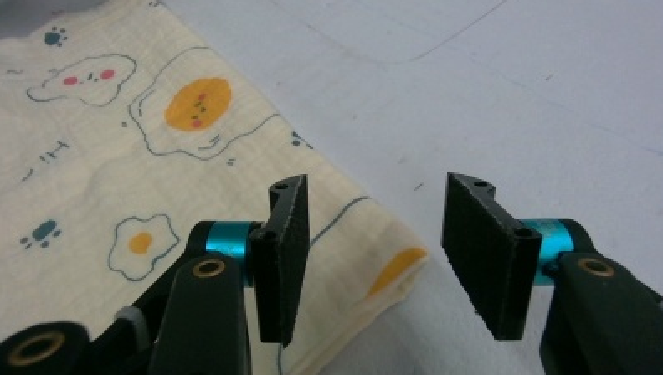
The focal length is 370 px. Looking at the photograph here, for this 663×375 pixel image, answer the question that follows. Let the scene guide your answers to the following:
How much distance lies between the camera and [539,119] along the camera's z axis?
0.521ft

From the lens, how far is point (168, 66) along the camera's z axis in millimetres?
221

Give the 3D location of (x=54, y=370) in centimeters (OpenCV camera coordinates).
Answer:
(-3.5, 2.3, 4.7)

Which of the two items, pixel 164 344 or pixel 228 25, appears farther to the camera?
pixel 228 25

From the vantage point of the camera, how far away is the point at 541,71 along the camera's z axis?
0.175 m

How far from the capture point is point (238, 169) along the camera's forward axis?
16.8 centimetres

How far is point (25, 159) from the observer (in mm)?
202

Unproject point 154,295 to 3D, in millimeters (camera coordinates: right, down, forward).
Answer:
(-32, 20, 67)

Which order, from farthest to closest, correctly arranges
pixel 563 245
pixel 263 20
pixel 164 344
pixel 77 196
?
pixel 263 20 > pixel 77 196 > pixel 563 245 > pixel 164 344

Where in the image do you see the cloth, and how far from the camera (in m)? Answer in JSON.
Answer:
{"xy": [111, 158], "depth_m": 0.194}

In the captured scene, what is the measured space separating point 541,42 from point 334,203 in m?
0.144

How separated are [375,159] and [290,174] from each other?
0.038m

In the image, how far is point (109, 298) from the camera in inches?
5.49

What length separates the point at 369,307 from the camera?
113 mm

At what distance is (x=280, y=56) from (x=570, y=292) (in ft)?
0.634

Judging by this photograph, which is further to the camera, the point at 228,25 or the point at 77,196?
the point at 228,25

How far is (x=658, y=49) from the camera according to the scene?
171mm

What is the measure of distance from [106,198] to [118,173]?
15mm
